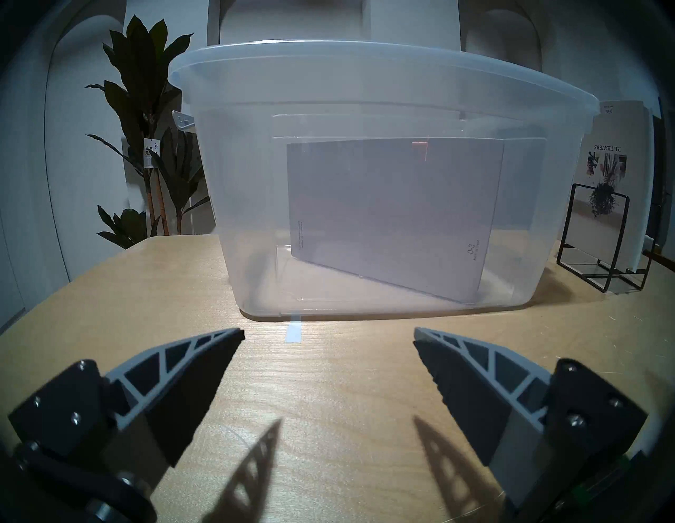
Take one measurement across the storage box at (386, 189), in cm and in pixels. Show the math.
Real size ≈ 22.5 cm
Edges: (382, 43), (390, 313)
Size in pixels = √((390 − 382)² + (313 − 43)²) = 270 px
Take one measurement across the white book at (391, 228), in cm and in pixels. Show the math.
Real size ≈ 12.5 cm
Edges: (390, 283), (395, 138)
Size in pixels = √((395 − 390)² + (283 − 138)²) = 145 px
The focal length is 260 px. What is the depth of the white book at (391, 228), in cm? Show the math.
Depth = focal length × real size ÷ size in pixels = 260 × 12.5 ÷ 145 = 22.4 cm
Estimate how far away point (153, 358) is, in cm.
7.4
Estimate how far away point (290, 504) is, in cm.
10.5
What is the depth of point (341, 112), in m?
0.173
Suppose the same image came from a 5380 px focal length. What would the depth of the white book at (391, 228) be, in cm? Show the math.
Depth = focal length × real size ÷ size in pixels = 5380 × 12.5 ÷ 145 = 463.8 cm
